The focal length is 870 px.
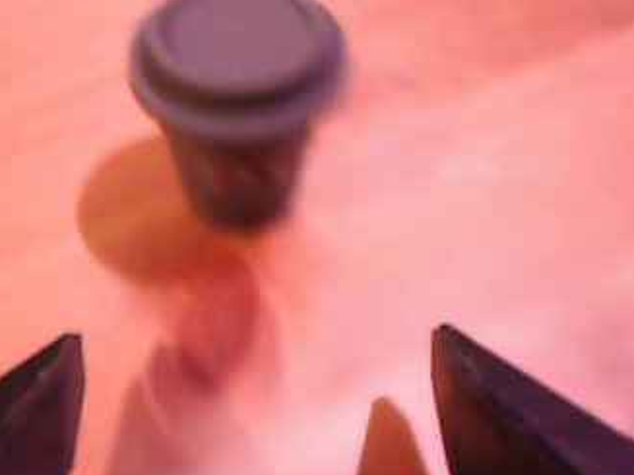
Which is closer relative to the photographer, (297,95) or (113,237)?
(297,95)

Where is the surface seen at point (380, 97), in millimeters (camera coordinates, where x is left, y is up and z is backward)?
(-14, 30, -189)

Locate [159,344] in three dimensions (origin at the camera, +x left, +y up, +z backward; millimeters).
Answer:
(27, -19, -153)

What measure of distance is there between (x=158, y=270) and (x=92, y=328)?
0.053ft

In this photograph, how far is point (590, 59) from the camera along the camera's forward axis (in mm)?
199

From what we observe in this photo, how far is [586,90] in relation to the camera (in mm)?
193

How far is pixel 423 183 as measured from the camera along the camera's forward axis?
6.93 inches

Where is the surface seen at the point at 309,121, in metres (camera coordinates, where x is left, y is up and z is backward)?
(0.001, 0.019, -0.140)

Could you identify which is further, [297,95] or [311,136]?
[311,136]

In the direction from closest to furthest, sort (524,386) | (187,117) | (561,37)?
(524,386), (187,117), (561,37)

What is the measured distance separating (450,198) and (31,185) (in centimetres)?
8.3

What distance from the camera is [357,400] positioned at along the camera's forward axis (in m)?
0.15

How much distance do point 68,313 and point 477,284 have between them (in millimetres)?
74

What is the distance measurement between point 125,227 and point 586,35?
11.3cm

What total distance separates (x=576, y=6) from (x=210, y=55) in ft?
0.35

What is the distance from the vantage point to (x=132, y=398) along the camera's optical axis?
147 mm

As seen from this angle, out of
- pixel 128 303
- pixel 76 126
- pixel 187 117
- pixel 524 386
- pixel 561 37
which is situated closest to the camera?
pixel 524 386

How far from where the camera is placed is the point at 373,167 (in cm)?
17.7

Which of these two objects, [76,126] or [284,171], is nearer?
[284,171]

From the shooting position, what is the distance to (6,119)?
178mm

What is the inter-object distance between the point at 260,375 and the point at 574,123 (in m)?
0.09

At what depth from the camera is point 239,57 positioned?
137mm

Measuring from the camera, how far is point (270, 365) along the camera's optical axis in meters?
0.15
